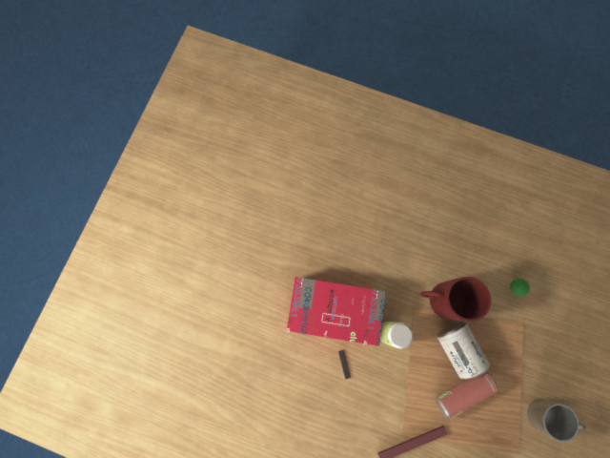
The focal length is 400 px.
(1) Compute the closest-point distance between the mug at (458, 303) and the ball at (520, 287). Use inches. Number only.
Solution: 4
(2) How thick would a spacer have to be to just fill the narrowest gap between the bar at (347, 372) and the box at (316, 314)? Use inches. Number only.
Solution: 1
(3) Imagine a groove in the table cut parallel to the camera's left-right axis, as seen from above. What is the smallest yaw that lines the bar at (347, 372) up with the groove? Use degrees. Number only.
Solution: 76
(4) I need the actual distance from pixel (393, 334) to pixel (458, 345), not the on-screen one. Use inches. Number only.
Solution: 7
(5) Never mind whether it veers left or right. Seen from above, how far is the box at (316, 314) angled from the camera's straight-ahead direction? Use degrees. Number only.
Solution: 83
